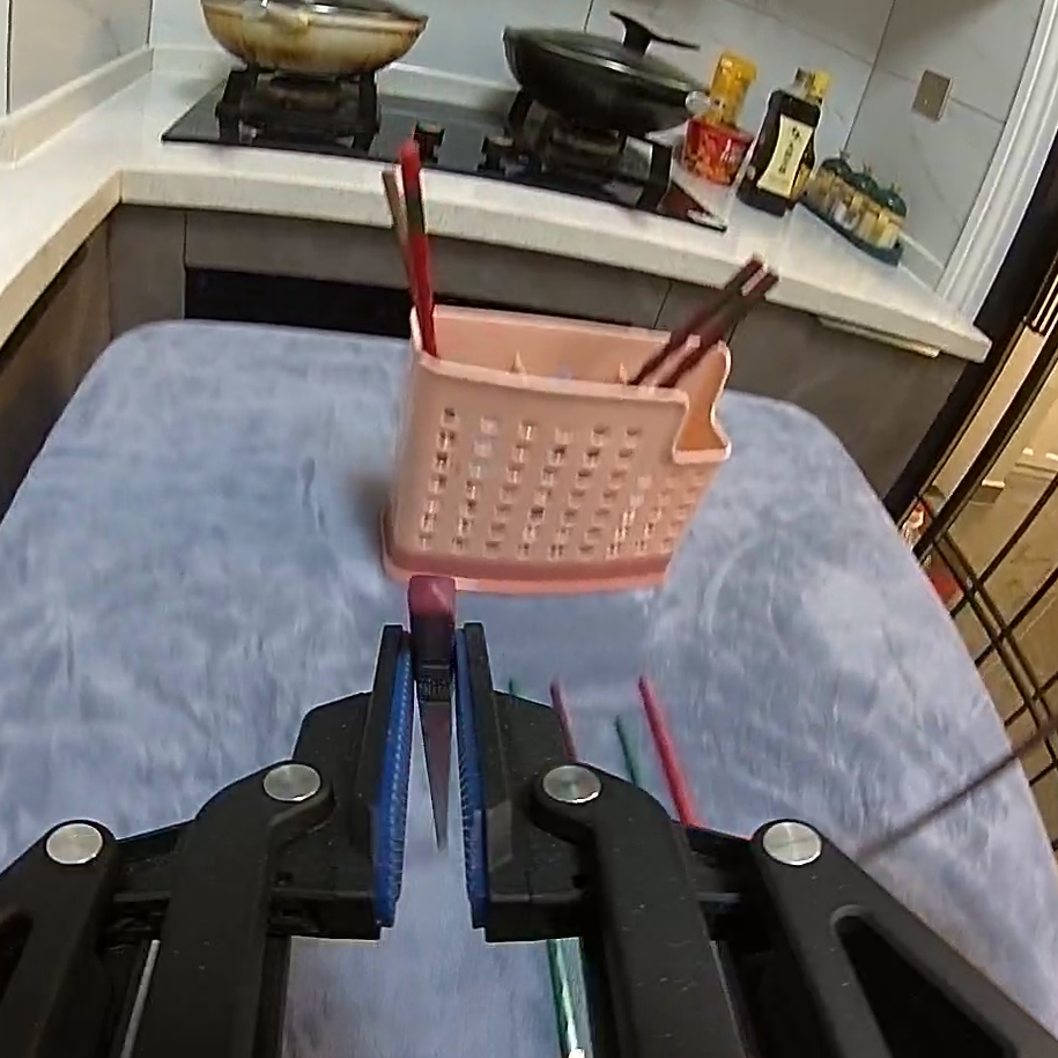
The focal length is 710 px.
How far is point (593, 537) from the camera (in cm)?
39.9
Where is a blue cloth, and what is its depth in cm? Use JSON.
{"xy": [154, 635], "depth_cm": 34.5}
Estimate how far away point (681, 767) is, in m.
0.333
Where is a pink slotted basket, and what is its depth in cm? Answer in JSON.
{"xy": [547, 473], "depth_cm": 36.6}
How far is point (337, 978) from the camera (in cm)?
23.1
